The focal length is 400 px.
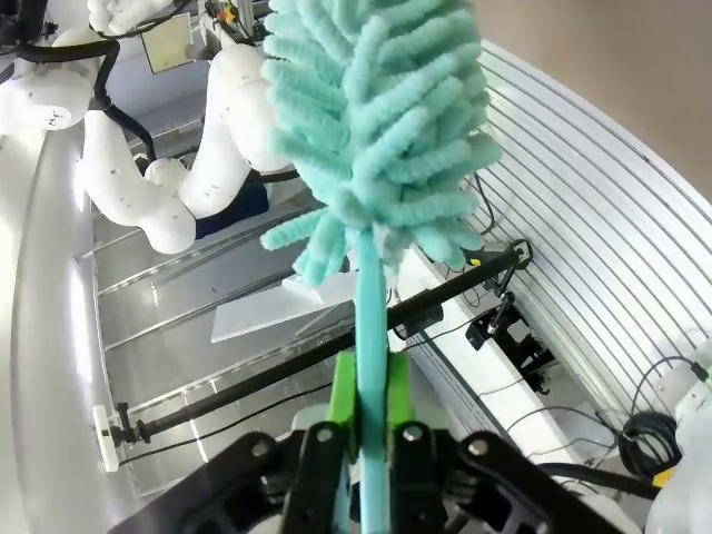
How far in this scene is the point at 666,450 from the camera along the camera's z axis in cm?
46.9

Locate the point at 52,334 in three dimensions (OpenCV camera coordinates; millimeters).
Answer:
(-2141, 415, 2246)

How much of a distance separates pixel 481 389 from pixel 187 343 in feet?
8.805

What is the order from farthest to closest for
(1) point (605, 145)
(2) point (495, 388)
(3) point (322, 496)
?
(2) point (495, 388), (1) point (605, 145), (3) point (322, 496)

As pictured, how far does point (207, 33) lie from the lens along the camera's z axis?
87.39 inches

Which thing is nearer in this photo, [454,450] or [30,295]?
[454,450]

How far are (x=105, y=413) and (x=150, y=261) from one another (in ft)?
11.145

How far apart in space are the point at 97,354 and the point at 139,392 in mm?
480

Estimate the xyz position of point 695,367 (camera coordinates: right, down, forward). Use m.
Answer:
(0.421, 0.114, 0.361)

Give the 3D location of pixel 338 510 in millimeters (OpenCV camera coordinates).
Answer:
(-4, 52, 78)

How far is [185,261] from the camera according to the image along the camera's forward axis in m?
3.481

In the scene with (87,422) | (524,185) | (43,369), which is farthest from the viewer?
(87,422)

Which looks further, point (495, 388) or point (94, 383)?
point (94, 383)

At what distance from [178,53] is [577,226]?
9.439ft

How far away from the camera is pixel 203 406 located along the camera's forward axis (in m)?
0.428

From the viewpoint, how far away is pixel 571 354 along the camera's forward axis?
66.0 centimetres

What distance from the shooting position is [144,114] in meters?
4.995

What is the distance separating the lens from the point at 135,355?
2.767 m

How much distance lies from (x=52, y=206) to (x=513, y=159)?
12.718 feet

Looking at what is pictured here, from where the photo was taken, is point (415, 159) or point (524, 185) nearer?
point (415, 159)

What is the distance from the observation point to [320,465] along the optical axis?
0.088 meters

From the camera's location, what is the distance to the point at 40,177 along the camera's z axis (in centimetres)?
280.8

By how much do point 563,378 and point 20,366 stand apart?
2671mm
